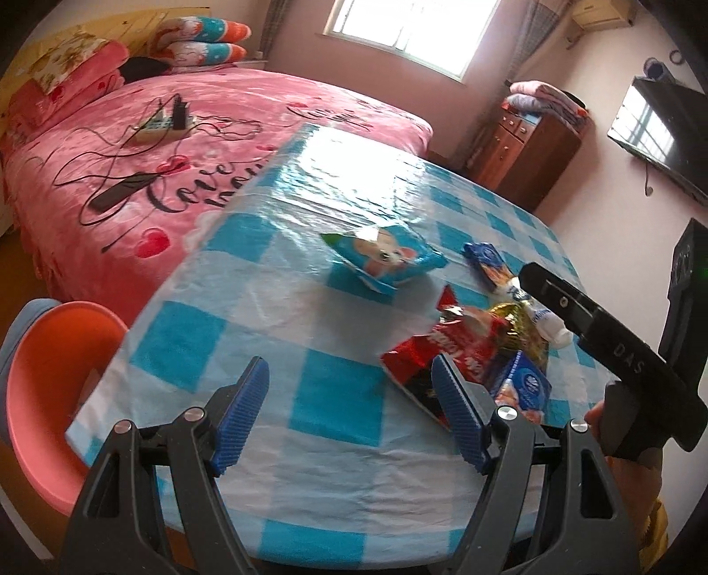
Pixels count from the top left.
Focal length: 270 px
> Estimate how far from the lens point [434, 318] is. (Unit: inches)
Around 8.8 inches.
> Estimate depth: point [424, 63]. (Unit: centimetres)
The camera is 175.3 centimetres from point [424, 63].
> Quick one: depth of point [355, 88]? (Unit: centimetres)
Approximately 208.2 centimetres.
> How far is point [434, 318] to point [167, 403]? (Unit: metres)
I get 0.209 metres.
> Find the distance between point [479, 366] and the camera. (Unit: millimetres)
Approximately 173 millimetres.
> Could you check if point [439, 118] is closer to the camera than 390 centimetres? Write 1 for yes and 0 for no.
1
